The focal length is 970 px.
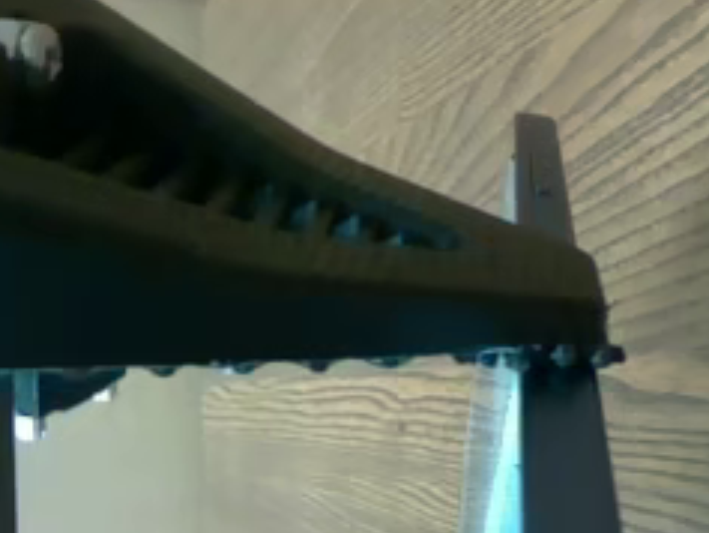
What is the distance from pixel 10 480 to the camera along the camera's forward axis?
156 mm

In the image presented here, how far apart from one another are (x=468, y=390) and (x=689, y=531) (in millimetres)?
150

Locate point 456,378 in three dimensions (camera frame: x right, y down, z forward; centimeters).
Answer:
(4.5, 4.9, 42.1)

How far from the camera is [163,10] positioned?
0.988 m

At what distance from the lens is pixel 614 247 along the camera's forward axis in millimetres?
311

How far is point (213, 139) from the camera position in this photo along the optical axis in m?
0.104

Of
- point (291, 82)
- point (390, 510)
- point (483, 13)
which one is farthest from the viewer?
point (291, 82)

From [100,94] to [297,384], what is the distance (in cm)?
54.7

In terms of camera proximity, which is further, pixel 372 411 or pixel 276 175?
pixel 372 411

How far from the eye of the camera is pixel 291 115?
673 millimetres

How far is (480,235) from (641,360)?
0.710 feet

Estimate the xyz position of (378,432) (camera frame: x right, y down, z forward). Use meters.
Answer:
(0.014, 0.085, 0.506)

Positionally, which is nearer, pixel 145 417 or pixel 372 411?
pixel 372 411

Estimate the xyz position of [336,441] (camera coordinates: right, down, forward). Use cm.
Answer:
(-0.8, 10.0, 56.8)

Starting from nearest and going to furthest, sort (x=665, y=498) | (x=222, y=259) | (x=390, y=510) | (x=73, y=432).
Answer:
(x=222, y=259) → (x=665, y=498) → (x=390, y=510) → (x=73, y=432)

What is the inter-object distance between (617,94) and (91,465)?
78.0cm

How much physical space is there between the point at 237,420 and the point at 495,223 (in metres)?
0.709

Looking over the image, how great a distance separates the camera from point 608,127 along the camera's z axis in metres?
0.316

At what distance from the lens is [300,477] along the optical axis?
630 millimetres

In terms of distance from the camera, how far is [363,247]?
3.38 inches

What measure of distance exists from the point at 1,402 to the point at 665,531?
0.204 meters

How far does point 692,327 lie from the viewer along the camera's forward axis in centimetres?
27.3
